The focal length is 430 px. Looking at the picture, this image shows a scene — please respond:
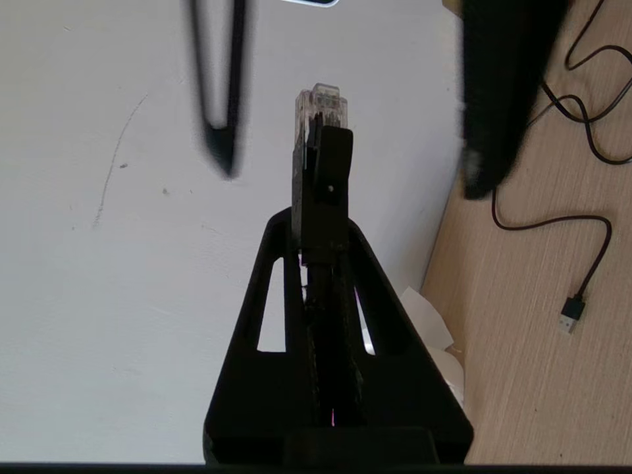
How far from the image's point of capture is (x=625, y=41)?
1.380 feet

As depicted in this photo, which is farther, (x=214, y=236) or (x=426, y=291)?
(x=426, y=291)

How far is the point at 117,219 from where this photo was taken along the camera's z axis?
1.324 feet

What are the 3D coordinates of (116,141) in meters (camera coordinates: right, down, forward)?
(-0.199, -0.096, 0.406)

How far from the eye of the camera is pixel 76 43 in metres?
0.39

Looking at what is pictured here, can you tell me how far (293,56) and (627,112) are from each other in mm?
322

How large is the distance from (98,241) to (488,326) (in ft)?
1.29

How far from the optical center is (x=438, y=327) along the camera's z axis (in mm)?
479

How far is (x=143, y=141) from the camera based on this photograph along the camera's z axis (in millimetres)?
416

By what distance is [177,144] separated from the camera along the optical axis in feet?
1.41

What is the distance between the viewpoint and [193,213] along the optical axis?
1.420 ft

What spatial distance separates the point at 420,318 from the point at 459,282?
0.205 ft

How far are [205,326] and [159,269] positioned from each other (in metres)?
0.08

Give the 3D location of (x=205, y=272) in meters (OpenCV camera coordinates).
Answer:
(-0.117, 0.037, 0.435)

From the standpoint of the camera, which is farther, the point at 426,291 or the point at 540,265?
the point at 426,291

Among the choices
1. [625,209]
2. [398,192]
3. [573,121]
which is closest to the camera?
[625,209]

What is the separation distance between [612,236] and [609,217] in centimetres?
1.7

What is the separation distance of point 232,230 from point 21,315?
0.22 m

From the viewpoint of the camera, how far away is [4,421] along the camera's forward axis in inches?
14.06

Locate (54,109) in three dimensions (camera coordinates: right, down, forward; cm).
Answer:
(-25.2, -12.3, 38.5)

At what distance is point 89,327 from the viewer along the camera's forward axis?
39.0cm

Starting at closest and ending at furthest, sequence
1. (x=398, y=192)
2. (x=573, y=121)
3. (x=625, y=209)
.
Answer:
(x=625, y=209), (x=573, y=121), (x=398, y=192)
